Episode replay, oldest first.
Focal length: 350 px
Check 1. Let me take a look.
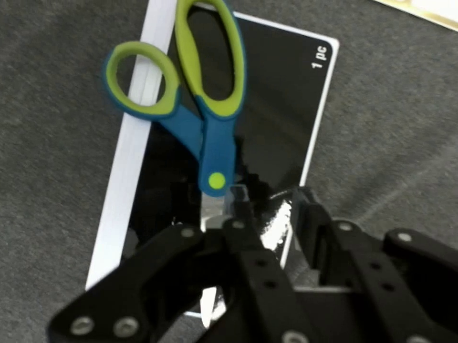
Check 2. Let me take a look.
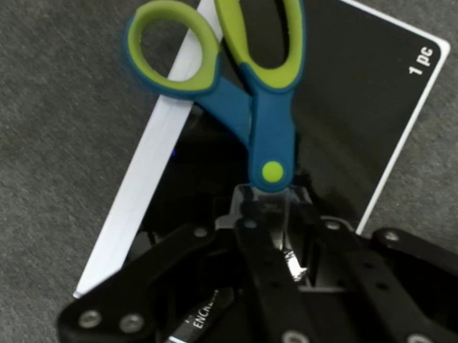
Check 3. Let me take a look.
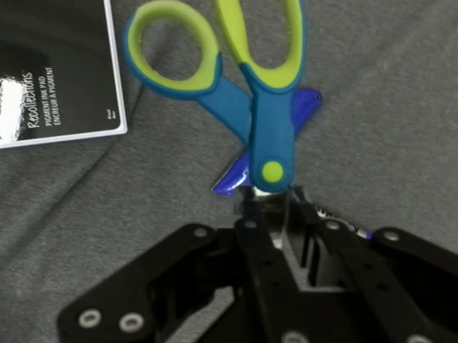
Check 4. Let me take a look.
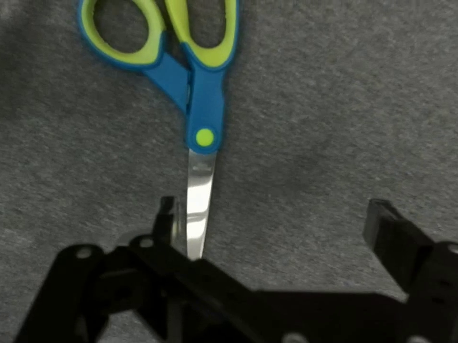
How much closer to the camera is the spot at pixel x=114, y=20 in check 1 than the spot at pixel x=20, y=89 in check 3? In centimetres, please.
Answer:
7.0 cm
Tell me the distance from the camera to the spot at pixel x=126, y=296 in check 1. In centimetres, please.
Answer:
8.8 cm
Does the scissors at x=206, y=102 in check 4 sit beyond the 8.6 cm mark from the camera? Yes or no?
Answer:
Yes
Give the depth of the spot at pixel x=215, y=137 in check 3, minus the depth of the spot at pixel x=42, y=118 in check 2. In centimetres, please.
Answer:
14.9 cm
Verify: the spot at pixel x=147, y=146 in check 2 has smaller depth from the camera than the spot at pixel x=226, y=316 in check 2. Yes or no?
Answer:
No
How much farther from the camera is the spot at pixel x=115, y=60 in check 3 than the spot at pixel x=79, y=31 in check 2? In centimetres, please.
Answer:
12.2 cm
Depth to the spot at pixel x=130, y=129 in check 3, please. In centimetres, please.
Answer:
32.1 cm
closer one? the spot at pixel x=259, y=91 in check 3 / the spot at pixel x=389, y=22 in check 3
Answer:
The spot at pixel x=259, y=91 in check 3
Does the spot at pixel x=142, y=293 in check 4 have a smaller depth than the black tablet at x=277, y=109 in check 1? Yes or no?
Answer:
Yes
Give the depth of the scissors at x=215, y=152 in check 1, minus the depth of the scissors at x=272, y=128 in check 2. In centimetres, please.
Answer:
4.6 cm
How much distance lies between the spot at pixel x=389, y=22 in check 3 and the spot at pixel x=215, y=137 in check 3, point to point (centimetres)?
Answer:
21.6 cm
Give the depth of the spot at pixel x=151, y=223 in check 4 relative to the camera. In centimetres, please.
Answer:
21.1 cm
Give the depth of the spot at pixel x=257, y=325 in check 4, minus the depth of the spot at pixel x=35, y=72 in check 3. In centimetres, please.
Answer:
-22.1 cm
